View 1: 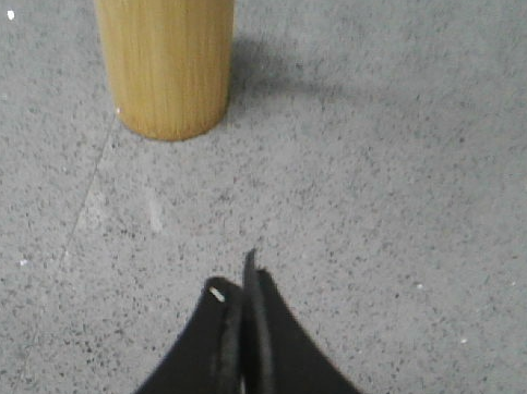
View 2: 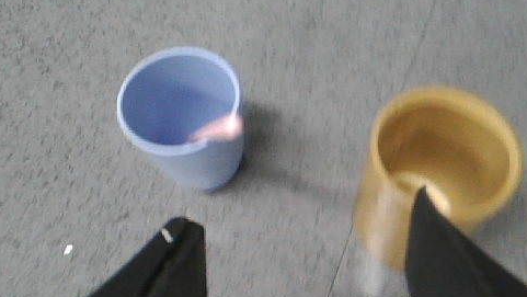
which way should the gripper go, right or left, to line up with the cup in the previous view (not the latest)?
left

